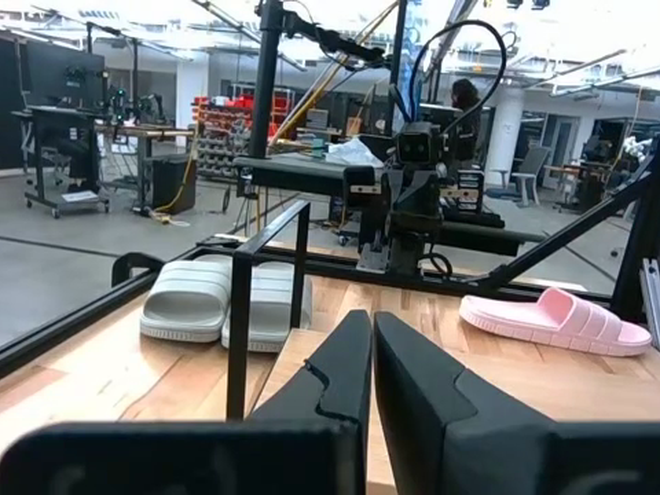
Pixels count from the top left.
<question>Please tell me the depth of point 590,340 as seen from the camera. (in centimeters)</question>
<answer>approximately 62.9 cm</answer>
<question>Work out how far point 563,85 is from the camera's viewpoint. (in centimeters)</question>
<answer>approximately 425.4 cm</answer>
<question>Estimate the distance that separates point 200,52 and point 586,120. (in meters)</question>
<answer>approximately 3.832 m</answer>
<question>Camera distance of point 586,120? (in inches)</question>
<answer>approximately 169.8 in</answer>
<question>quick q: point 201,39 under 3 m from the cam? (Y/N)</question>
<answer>N</answer>
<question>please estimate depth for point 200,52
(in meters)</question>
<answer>approximately 4.357 m</answer>
